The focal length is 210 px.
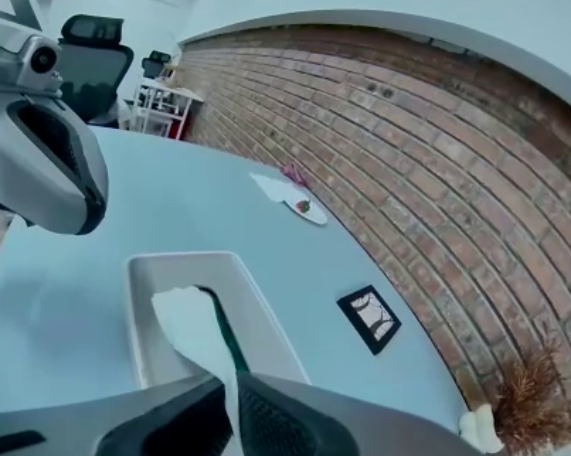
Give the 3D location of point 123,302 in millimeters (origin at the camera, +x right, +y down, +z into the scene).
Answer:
(-168, 74, 174)

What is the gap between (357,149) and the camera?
74.6 centimetres

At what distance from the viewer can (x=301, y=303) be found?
32.4 cm

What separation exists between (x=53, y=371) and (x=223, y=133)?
1.66 meters

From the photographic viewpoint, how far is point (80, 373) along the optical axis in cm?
9.9

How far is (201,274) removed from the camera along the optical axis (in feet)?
0.62

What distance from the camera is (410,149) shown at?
619 mm

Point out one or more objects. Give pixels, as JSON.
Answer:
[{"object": "tissue", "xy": [200, 325]}]

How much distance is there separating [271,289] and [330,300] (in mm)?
124

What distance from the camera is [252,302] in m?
0.20

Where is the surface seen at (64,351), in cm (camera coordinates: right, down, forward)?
(-18.8, 10.2, 10.2)

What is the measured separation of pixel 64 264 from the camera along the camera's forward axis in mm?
160

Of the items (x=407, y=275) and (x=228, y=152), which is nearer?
(x=407, y=275)

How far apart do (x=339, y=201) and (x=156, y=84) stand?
219.9 cm

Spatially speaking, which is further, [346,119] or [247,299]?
[346,119]

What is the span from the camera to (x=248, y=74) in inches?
52.45

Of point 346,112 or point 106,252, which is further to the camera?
point 346,112

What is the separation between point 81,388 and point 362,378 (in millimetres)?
345
